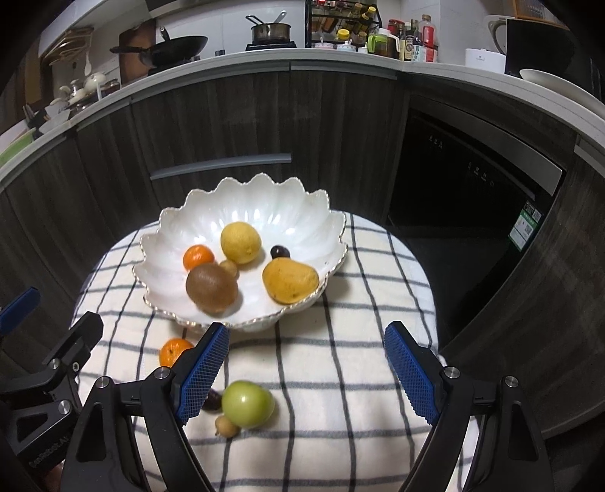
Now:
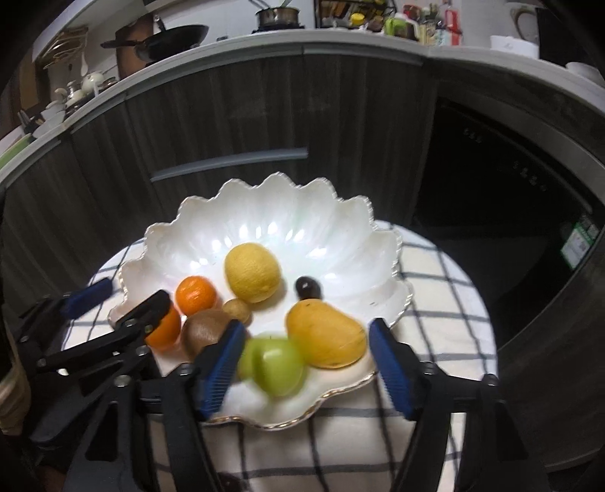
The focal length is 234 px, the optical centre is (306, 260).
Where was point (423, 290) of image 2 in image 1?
[371, 260]
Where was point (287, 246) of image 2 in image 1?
[268, 227]
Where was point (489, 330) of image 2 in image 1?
[428, 293]
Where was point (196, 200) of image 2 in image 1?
[199, 192]
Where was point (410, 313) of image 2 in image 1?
[358, 275]
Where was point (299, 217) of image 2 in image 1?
[277, 205]
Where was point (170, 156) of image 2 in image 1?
[168, 156]
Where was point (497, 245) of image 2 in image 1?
[455, 236]
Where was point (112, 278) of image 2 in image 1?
[124, 253]
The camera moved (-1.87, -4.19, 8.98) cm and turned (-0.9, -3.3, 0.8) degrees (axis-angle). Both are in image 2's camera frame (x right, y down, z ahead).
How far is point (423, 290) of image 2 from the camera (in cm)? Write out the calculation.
In image 1: (371, 260)
Lens distortion: too large to triangulate
Depth: about 24.5 cm
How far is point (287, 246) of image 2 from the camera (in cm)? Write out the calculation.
In image 1: (268, 227)
Lens distortion: small
Without the rotation = (268, 227) rotated by (0.9, 3.3, -0.8) degrees = (281, 224)
Shift in y = 224 - 246 = -22 px
Pixels from centre = 224 - 260 = -36 px
Depth = (focal length * move down - pixels from centre * move ahead) / shift = (234 * (-4.19) - (-36) * 8.98) / (-22) = (-980.46 - (-323.28)) / (-22) = -657.18 / (-22) = 29.9 cm
